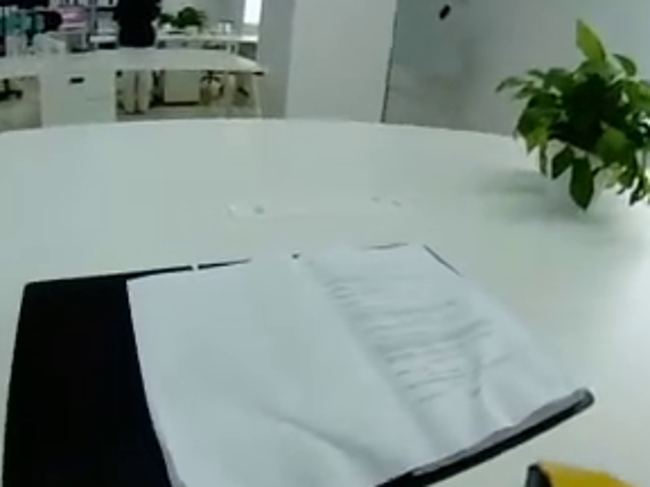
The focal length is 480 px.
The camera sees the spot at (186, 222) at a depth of 602 mm.
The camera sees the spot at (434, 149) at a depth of 1169 mm.
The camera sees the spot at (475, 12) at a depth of 3062 mm.
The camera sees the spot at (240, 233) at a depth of 591 mm.
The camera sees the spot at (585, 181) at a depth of 820 mm.
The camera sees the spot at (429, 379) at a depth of 377 mm.
